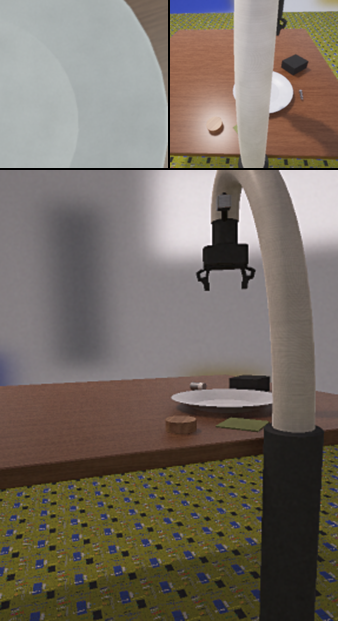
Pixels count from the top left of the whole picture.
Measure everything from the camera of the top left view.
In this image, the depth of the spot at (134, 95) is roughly sixteen inches.
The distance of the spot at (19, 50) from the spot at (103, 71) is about two inches.
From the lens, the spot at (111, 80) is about sixteen inches away.
